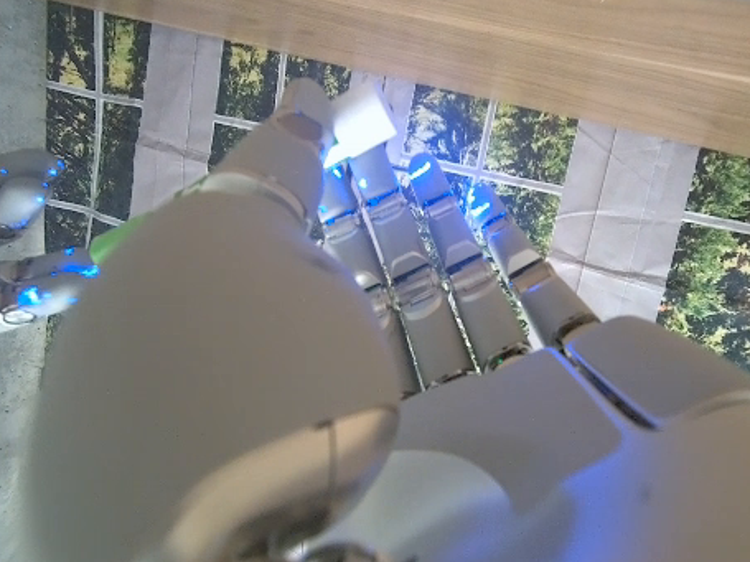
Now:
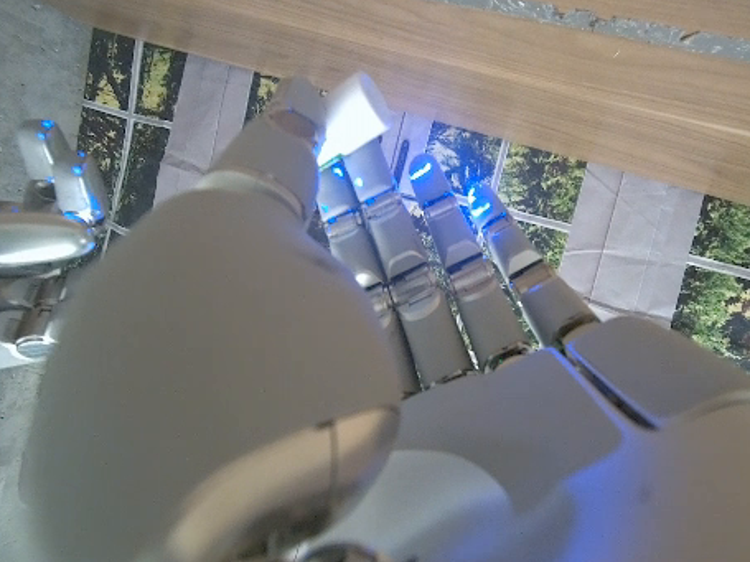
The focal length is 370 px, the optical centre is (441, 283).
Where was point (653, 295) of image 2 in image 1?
[648, 255]
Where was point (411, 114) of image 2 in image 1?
[392, 77]
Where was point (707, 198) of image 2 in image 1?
[703, 151]
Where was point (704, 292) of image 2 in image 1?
[700, 249]
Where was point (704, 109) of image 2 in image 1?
[699, 55]
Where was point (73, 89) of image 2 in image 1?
[34, 70]
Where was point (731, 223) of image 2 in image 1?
[727, 176]
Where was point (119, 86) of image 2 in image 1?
[83, 64]
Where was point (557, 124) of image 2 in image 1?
[545, 80]
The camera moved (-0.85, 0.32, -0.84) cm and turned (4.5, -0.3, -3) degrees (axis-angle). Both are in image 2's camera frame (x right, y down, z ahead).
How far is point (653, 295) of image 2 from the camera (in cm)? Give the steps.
In image 1: (648, 255)
Lens distortion: small
Corrected for the turn = (648, 255) rotated by (-4.5, 0.3, 3) degrees = (651, 295)
Parallax in x = 651 − 653 = -2 px, too small to triangulate
Estimated depth ≈ 47.8 cm
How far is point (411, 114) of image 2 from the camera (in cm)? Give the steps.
In image 1: (392, 77)
Lens distortion: small, but non-square pixels can throw off triangulation
Estimated depth ≈ 55.3 cm
